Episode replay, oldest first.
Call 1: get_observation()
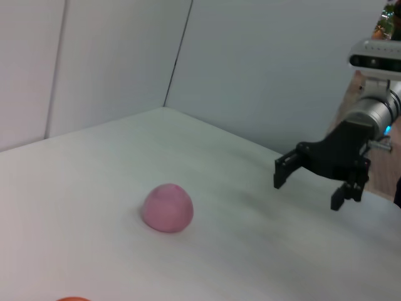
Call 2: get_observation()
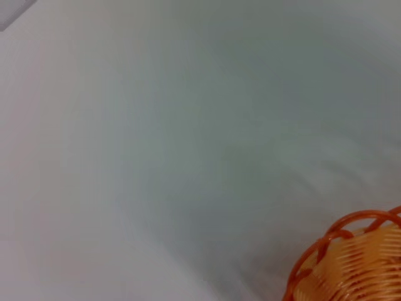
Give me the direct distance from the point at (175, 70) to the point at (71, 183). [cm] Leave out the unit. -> 9.7
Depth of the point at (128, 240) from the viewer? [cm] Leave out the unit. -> 22.0
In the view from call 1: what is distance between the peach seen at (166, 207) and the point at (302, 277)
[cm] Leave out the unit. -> 18.6
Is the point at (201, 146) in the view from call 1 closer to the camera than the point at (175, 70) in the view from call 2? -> No
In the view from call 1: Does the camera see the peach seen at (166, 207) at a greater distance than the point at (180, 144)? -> No
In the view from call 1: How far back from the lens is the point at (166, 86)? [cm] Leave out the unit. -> 91.3
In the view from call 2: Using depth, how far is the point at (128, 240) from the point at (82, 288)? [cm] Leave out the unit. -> 3.6
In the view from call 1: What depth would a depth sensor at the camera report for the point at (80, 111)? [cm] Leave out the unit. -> 64.3
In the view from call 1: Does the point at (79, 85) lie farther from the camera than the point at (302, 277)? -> Yes
